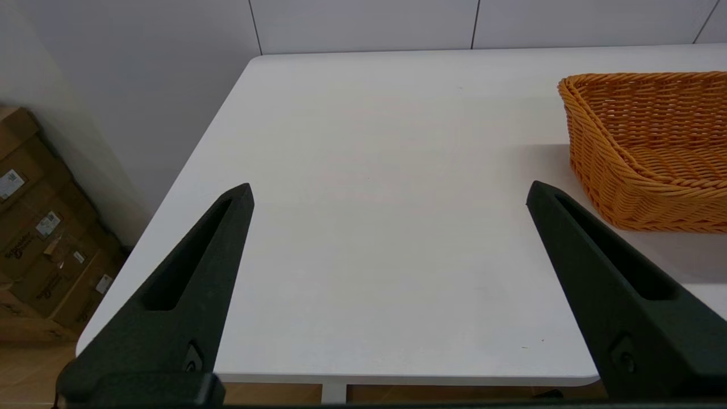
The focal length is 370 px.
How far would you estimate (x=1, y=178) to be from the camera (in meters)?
0.802

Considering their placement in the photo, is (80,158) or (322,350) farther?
(80,158)

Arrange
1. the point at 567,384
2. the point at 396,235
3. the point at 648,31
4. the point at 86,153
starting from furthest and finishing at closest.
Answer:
the point at 86,153
the point at 648,31
the point at 396,235
the point at 567,384

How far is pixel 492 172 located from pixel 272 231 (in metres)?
0.257

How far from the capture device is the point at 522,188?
0.406 meters

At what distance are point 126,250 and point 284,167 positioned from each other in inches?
41.23

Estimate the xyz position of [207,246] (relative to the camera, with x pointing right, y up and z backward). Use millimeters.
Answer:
(-41, -9, -93)

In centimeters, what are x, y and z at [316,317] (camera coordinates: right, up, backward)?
(-4.3, -8.8, -29.9)

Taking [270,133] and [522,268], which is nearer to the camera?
[522,268]

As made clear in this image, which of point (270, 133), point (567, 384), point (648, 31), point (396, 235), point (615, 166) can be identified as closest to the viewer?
point (567, 384)

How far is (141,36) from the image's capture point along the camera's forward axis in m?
0.664

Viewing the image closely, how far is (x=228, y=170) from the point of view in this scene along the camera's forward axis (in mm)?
438

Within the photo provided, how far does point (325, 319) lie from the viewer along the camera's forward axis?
0.977 feet

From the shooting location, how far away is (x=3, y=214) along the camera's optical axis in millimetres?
811

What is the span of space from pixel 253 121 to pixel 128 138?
49.2 centimetres

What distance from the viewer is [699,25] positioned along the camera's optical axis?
66.0 centimetres

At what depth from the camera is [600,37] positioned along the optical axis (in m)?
0.672

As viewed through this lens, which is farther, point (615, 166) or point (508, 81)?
point (508, 81)

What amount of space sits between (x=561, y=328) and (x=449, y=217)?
14.2cm

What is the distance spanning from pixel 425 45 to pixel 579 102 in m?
0.398

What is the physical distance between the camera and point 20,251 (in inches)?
33.66

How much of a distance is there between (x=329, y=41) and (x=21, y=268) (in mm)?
893

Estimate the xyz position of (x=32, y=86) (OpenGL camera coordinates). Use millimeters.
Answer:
(-732, 268, -791)
